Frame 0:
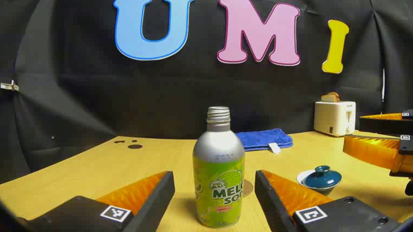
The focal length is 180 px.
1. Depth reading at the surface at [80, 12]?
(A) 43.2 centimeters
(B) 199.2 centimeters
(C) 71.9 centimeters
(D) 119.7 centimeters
A
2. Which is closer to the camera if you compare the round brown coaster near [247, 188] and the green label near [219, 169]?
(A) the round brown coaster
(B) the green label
B
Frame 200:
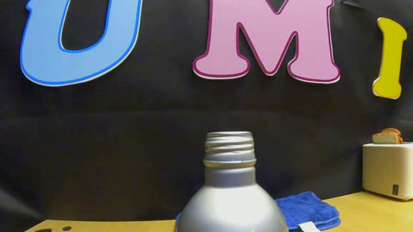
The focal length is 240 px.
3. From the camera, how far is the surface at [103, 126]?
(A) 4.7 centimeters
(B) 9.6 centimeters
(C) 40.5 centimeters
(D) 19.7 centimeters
C
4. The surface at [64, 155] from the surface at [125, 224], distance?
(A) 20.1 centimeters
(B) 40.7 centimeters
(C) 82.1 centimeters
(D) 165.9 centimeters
A
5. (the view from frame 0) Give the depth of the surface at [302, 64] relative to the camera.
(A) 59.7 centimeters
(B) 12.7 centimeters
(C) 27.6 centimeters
A
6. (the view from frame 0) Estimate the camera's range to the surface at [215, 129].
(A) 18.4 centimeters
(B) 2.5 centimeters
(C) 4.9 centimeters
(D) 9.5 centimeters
A
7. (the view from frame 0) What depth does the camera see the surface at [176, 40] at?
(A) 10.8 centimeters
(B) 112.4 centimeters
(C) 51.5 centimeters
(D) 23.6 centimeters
C
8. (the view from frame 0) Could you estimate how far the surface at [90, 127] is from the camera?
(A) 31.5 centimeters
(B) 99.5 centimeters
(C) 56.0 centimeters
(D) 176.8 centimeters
C
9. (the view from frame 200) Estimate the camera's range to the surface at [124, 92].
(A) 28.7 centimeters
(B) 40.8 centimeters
B
